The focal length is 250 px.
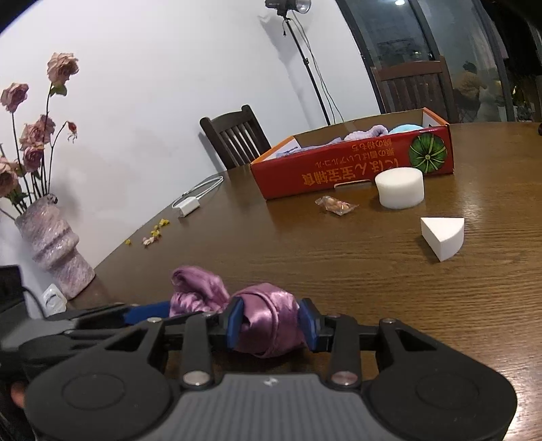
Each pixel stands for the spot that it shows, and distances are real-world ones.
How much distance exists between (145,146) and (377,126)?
0.72 m

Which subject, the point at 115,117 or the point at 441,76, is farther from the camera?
the point at 441,76

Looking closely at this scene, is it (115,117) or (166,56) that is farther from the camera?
(166,56)

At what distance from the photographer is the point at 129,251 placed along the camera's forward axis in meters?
0.55

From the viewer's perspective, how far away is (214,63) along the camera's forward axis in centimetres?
101.5

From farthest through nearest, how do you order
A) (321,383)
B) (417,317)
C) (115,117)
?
(115,117), (417,317), (321,383)

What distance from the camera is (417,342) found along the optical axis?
0.07 metres

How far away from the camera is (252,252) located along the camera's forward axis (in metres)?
0.31

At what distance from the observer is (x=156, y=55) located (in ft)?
2.39

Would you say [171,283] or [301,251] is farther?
[171,283]

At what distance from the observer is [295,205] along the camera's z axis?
381mm

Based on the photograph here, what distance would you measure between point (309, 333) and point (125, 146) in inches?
32.87

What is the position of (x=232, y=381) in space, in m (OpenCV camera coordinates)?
(-0.010, 0.034, 0.055)

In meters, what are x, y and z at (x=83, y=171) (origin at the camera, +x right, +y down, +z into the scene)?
(-0.546, -0.213, 0.555)

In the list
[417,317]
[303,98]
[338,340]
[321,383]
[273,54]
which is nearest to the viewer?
[321,383]

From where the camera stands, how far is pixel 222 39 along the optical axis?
1.05 metres

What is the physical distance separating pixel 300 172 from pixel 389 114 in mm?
281

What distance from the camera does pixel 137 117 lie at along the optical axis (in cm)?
70.2

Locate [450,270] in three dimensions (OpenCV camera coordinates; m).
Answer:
(0.141, 0.020, 0.162)

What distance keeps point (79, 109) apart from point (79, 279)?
513 millimetres

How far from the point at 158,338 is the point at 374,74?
4.463 feet

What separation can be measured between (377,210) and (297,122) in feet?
5.64

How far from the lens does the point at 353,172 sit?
348 millimetres
